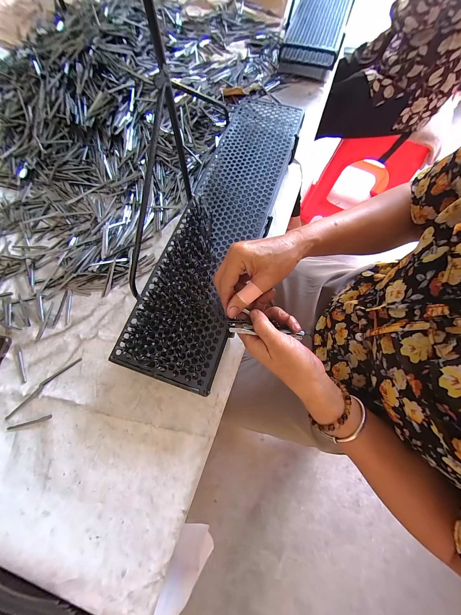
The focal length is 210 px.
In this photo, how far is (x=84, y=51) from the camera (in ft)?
1.567

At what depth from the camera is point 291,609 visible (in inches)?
26.96

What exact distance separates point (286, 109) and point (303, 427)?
649mm

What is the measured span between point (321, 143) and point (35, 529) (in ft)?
4.452

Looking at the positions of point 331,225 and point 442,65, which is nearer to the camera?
point 331,225

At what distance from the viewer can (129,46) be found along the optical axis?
51.7 cm

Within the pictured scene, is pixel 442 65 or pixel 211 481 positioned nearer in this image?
pixel 442 65

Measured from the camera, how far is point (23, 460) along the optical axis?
0.313m

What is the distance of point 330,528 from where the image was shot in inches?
29.85

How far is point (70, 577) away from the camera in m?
0.265

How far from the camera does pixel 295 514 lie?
76.1 cm

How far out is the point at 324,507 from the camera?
77.4cm

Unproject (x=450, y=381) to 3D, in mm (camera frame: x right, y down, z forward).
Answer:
(172, 57, 167)

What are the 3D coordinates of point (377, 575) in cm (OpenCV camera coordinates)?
(49.3, 90.0, 71.8)

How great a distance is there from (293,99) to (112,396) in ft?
2.708

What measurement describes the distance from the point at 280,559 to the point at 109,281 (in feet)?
3.344

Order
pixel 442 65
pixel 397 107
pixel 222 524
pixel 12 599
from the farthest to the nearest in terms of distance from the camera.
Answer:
pixel 222 524
pixel 397 107
pixel 442 65
pixel 12 599

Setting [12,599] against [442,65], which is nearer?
[12,599]

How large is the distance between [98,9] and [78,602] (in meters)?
1.093

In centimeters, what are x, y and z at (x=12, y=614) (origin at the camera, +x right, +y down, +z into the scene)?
(-25.8, 36.3, 25.4)

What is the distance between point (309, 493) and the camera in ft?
2.568

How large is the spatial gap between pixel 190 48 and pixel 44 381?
96.5 centimetres

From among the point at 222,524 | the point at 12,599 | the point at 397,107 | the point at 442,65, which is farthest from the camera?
the point at 222,524
